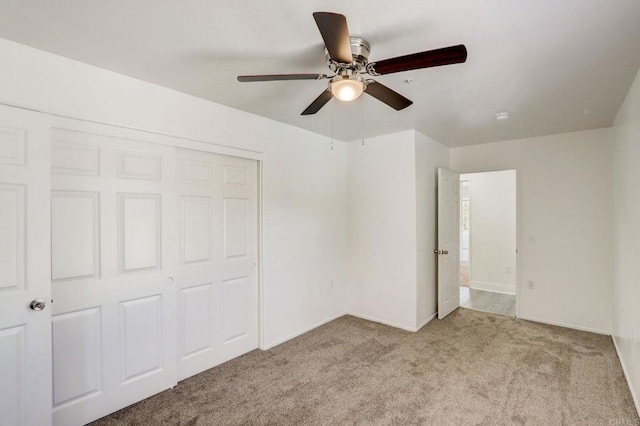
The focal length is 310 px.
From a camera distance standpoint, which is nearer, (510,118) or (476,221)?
(510,118)

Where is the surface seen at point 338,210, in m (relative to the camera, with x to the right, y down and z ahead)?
(0.25, -0.03, 4.30)

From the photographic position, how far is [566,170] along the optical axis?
3.89 m

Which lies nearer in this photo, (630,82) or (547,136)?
(630,82)

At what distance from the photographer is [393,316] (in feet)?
13.0

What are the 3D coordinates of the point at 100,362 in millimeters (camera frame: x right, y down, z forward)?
(-1549, 1055, 2217)

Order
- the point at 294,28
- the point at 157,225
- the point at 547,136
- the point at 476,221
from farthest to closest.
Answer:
the point at 476,221 > the point at 547,136 > the point at 157,225 > the point at 294,28

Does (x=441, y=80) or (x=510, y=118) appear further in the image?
(x=510, y=118)

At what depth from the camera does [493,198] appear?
5684 millimetres

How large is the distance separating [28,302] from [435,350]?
11.0ft

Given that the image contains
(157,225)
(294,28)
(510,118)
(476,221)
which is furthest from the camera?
(476,221)

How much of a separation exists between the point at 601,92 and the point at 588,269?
2.25 meters

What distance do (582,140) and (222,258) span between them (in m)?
4.37

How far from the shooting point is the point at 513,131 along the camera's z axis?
12.4 ft

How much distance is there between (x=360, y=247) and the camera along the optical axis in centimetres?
429

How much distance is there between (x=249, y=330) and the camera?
3.24 meters

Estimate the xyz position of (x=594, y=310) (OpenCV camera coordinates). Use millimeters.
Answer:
(3267, 1160, 3738)

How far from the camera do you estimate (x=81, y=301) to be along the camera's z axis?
214 cm

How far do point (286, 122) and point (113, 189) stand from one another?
6.00 ft

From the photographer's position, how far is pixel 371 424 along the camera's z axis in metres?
2.14

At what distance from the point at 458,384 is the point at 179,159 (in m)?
3.02

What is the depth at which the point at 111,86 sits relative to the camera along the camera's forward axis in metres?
2.23

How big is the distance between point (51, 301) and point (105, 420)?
0.94 metres
